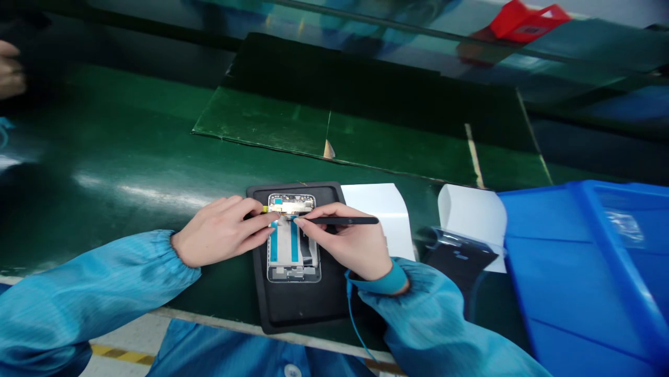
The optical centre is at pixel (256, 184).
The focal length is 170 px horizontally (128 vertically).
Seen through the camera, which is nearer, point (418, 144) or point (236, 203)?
point (236, 203)

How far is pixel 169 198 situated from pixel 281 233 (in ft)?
0.63

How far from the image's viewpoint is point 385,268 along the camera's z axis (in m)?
0.18

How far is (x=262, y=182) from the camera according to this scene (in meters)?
0.29

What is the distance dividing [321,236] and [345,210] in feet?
0.17

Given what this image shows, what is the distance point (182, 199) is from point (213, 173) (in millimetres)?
75

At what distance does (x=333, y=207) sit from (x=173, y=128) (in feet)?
1.08

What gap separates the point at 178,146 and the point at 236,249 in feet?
0.82

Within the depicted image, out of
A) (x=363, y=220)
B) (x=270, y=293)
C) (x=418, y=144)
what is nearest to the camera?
(x=363, y=220)

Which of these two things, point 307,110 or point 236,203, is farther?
point 307,110

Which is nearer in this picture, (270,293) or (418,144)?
(270,293)

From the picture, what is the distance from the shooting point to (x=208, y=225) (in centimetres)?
18.8

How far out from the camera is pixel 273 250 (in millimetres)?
241

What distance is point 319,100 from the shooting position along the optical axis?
348 mm

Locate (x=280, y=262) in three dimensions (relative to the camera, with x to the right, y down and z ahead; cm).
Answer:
(3.4, 14.7, 23.5)

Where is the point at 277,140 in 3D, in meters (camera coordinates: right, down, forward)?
(0.038, -0.108, 0.306)

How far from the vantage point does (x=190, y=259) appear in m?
0.18

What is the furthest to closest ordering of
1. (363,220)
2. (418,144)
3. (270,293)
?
(418,144), (270,293), (363,220)

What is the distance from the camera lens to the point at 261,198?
26.8 centimetres

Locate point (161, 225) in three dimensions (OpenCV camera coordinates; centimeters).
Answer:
(-14.6, 8.3, 25.4)

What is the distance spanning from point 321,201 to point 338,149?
14.0cm

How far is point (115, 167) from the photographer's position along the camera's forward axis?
280 millimetres

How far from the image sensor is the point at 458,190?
29.5 cm
